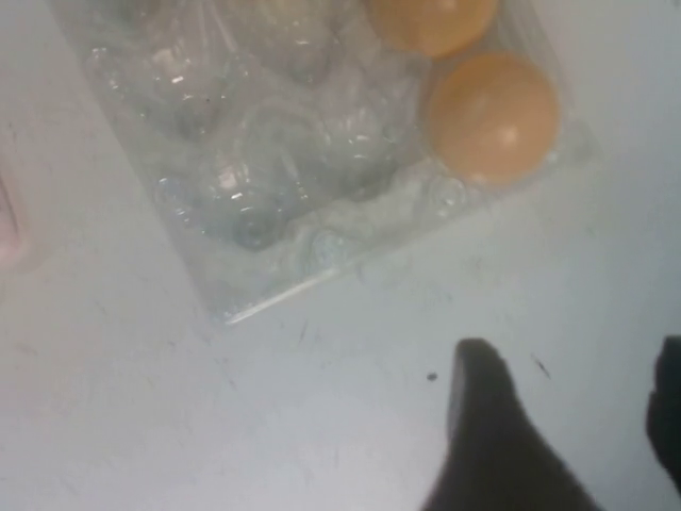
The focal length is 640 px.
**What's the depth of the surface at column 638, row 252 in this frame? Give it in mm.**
275

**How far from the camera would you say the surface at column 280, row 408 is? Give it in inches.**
11.0

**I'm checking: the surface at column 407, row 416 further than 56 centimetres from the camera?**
No.

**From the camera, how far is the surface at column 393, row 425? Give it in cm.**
28.0

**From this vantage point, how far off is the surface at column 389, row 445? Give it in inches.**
11.1

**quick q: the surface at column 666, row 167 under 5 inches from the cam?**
No.

